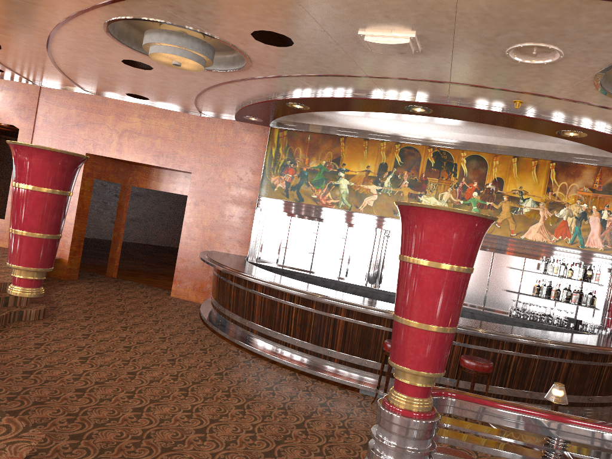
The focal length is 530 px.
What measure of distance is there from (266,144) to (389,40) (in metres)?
5.67

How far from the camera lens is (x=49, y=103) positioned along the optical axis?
10100 mm

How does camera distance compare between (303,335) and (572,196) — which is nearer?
(303,335)

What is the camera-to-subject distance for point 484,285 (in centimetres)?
895

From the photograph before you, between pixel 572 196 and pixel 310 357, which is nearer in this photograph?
pixel 310 357

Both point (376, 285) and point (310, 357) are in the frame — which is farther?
point (376, 285)

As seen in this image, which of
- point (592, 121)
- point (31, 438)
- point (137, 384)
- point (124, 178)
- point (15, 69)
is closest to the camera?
point (31, 438)

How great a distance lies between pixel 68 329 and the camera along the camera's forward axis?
6.79 metres

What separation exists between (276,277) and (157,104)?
15.5 ft

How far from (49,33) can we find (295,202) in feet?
15.9

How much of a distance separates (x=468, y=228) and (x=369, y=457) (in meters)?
0.94

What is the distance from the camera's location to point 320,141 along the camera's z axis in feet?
32.1

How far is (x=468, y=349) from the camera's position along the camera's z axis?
20.3ft

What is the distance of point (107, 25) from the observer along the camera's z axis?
5.70 metres

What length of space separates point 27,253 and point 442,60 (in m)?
3.96

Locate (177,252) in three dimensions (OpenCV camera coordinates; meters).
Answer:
(-4.77, 0.58, 19.64)

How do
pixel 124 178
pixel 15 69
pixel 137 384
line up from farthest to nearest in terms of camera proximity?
pixel 124 178, pixel 15 69, pixel 137 384

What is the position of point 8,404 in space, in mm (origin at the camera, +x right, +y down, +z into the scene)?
(-2429, 1365, 4320)

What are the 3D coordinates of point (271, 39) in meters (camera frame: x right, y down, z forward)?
(-0.40, -2.27, 6.09)

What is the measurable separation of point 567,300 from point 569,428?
10.4 metres

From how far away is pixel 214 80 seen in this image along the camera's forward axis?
291 inches

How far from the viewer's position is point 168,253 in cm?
1869

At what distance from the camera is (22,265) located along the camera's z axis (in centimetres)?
262
